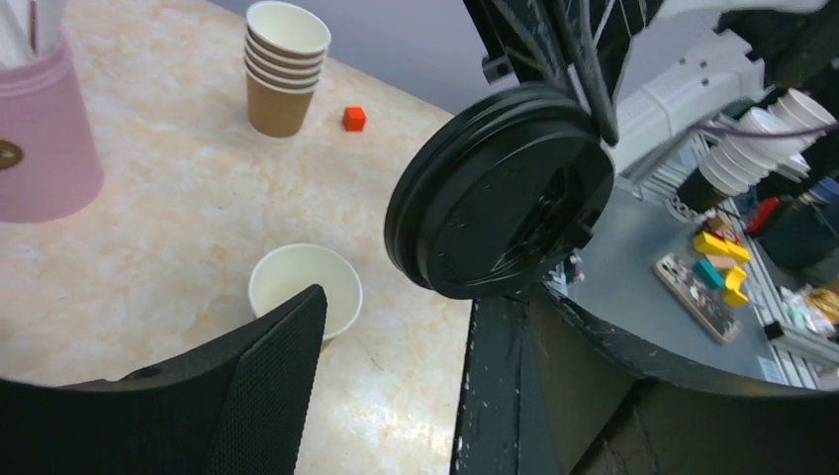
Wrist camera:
the black round lid at (499, 198) left or right of hand - right
TCP advance needed to reach the black round lid at (499, 198) - 1.5 centimetres
camera-to-top cup at (289, 32) distance - 45.5 centimetres
